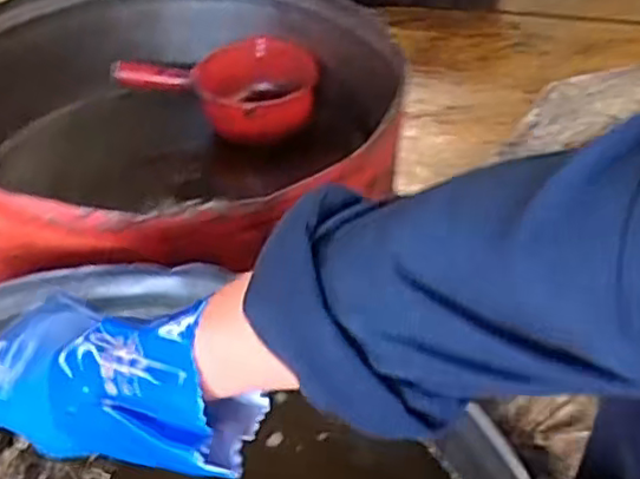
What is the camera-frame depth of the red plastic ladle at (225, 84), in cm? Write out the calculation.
Edge pixels: (120, 83), (308, 49)
Physical span across the line of sight ≈ 27.8 cm
Apparent span = sqrt((308 - 120)^2 + (83 - 49)^2) = 191 px
Focal length ≈ 730 px
Depth = focal length * physical span / apparent span = 730 * 27.8 / 191 = 106.3 cm
